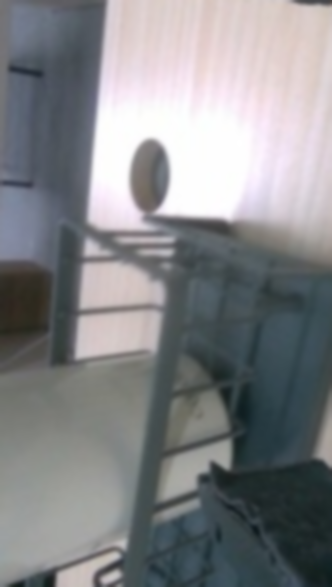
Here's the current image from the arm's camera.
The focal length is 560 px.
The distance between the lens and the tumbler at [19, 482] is 19.9 centimeters.
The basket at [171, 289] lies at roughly 18.8 centimeters from the camera.
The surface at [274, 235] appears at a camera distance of 28.7 centimeters.
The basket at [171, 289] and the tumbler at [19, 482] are 8.7 centimeters apart.
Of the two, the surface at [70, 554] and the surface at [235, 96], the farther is the surface at [235, 96].
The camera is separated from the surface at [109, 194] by 43.2 centimeters.
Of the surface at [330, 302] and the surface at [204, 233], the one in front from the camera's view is the surface at [330, 302].
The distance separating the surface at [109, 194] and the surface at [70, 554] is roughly 27.6 centimeters.
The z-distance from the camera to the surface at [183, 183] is 35.1 centimeters.
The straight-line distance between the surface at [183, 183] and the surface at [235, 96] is 6.5 centimeters.
